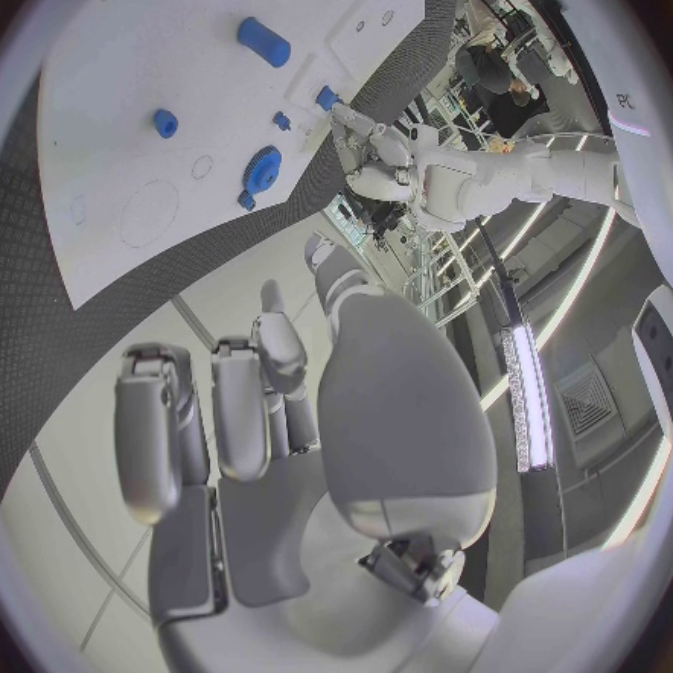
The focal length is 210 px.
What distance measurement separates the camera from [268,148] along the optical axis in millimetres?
210

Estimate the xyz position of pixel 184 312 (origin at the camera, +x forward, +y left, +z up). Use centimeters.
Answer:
(87.9, 78.4, 9.5)

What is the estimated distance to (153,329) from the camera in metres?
0.740

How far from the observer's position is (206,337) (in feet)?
3.063

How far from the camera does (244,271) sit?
121.2 centimetres

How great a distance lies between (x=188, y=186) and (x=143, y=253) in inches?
3.08

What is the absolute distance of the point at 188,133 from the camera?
10.7cm

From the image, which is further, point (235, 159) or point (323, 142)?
point (323, 142)

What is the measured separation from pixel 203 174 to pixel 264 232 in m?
0.288

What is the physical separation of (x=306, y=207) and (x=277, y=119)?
1.338ft

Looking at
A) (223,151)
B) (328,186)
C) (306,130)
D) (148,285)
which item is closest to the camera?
(223,151)

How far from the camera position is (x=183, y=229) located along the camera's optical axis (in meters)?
0.192

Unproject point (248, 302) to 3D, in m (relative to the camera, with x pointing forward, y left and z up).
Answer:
(1.179, 0.538, 0.168)

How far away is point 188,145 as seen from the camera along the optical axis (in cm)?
11.6

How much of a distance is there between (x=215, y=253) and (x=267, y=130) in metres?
0.199

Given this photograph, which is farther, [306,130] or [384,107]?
[384,107]

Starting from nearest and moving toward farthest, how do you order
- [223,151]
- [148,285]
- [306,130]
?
[223,151] < [148,285] < [306,130]

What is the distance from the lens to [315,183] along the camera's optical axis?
46.6cm

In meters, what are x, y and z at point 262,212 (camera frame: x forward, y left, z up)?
(0.355, 0.143, 0.195)

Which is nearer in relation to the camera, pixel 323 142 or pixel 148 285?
pixel 148 285

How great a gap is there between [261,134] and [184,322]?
3.218 feet

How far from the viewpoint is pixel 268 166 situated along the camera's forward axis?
0.223 meters

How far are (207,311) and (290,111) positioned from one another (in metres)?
1.034
